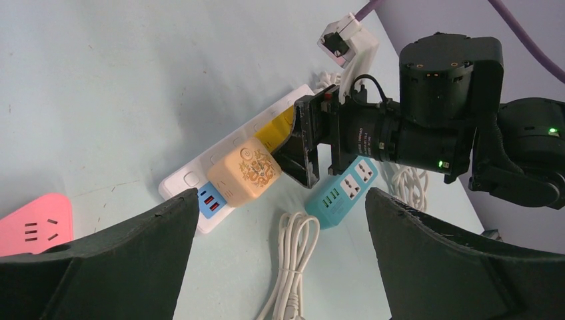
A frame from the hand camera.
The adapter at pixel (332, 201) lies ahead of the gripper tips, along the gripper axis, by 6 inches.
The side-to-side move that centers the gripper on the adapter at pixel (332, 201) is 3 inches right.
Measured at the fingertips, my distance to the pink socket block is 9 inches.
